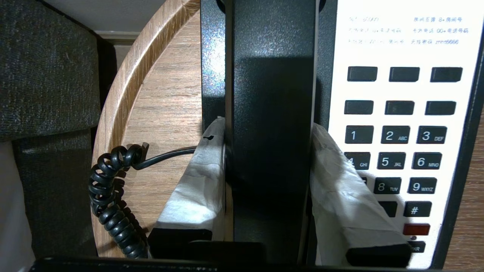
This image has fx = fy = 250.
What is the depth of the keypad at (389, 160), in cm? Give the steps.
True span ≈ 1.5 cm
Edge pixels: (378, 160), (404, 160)
Span in the image = 404 - 378 = 26 px
Depth = focal length × true span / span in the image = 250 × 1.5 / 26 = 14.4 cm
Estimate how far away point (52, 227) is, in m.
0.52
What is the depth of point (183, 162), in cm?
18.0
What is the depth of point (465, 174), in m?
0.14
